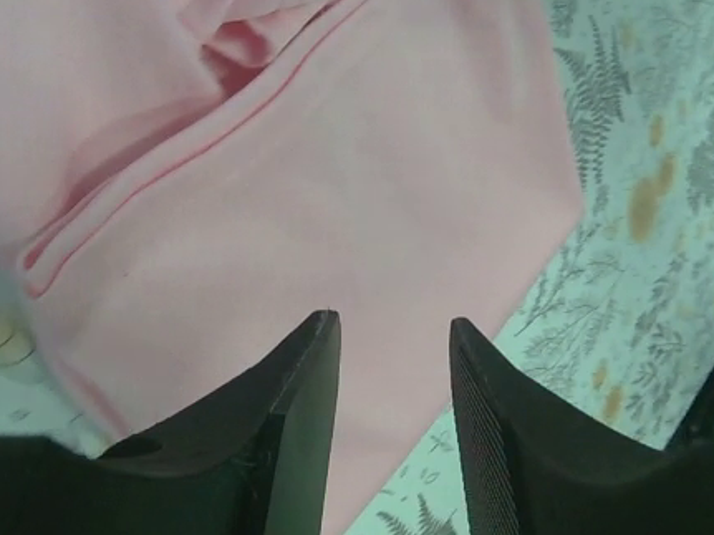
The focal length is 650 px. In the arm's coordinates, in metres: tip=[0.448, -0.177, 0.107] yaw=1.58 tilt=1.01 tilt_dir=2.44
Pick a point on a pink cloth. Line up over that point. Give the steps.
Pink cloth: at (232, 90)
Where the gripper would land: (188, 268)
Gap right in the image ≈ 0.019 m
Gap up in the image ≈ 0.057 m
Image right, in the arm's axes = (cos(yaw), sin(yaw)) = (cos(1.58), sin(1.58)) = (-0.009, 1.000)
Image up, in the arm's axes = (-sin(yaw), cos(yaw)) = (-1.000, -0.009)
Move = gap right × image right + gap up × image up = 0.019 × (-0.009, 1.000) + 0.057 × (-1.000, -0.009) = (-0.057, 0.018) m
Goal = tip + move = (0.448, -0.177) + (-0.057, 0.018) = (0.391, -0.159) m
Distance to move = √((-0.057)² + 0.018²) = 0.060 m
Lined up before the move (within 0.02 m)? 0.060 ≥ 0.02, so no
